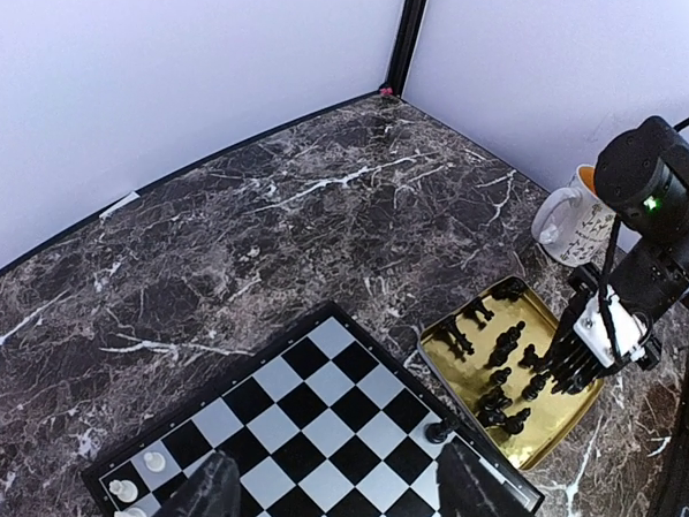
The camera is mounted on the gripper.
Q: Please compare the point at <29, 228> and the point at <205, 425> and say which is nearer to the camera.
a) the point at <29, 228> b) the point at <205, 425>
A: b
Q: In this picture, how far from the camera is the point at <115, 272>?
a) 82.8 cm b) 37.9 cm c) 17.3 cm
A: b
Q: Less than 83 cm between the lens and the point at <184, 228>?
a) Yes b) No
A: a
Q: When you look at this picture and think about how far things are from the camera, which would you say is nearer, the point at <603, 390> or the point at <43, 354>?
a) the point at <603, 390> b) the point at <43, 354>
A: b
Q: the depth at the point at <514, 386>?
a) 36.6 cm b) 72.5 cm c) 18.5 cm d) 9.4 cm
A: a
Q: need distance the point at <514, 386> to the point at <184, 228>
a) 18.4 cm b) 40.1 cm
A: b
